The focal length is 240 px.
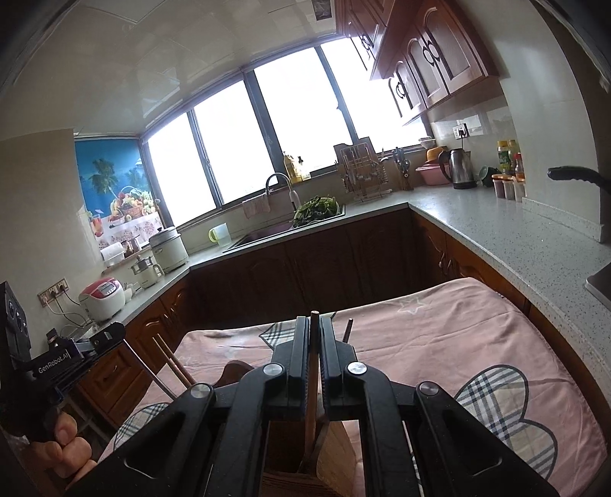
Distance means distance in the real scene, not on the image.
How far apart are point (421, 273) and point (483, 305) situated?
88.6cm

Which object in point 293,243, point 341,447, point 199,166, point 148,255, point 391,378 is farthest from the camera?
point 199,166

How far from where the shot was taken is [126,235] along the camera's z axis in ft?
5.302

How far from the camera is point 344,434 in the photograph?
183mm

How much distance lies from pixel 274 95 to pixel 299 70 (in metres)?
0.325

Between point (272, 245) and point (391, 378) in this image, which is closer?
point (391, 378)

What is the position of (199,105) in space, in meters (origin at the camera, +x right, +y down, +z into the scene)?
(-1.094, -1.547, 1.756)

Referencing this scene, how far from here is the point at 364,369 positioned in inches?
3.01

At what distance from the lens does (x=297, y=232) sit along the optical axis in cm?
129.4

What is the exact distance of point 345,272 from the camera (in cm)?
133.8

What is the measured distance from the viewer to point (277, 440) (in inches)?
6.24

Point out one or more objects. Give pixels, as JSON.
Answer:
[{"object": "brown chopstick", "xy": [312, 367]}]

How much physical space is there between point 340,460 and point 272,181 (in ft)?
6.240

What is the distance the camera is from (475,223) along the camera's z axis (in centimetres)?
59.3

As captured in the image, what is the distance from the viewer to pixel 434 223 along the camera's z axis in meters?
0.791

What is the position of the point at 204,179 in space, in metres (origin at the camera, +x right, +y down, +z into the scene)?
(-1.036, -0.809, 2.025)

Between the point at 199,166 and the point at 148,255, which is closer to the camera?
the point at 148,255

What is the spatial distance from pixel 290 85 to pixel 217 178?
110.2cm
